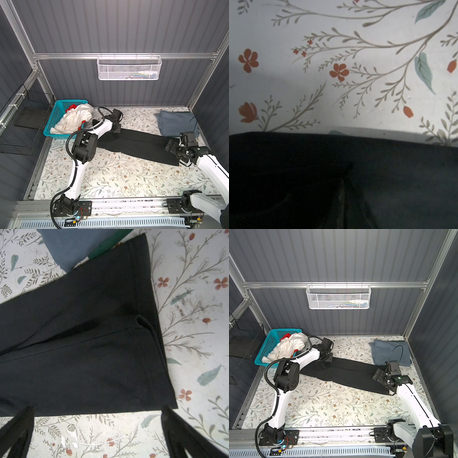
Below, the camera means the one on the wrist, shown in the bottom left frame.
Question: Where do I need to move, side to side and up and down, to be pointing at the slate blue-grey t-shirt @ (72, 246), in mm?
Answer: Left: 31 mm and up: 114 mm.

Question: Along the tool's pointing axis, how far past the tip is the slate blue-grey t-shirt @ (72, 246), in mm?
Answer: About 140 mm.

